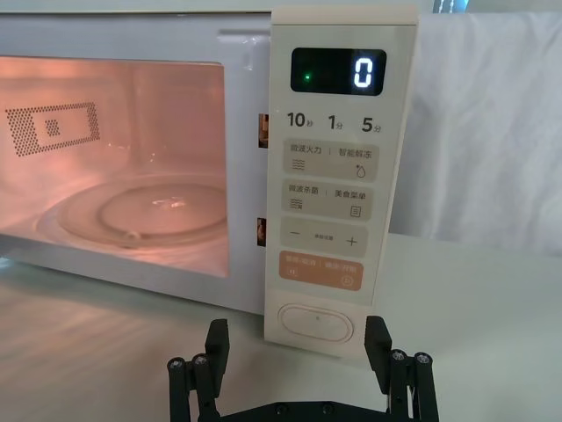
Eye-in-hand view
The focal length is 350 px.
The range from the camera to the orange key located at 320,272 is 0.24 m.
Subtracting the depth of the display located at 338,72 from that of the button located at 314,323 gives 0.07 m.
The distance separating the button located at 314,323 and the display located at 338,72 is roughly 0.18 m.
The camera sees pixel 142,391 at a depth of 0.25 m.
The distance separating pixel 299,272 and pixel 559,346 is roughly 0.26 m.
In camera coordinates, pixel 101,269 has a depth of 0.34 m.
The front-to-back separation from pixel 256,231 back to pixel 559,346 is 0.06 m.
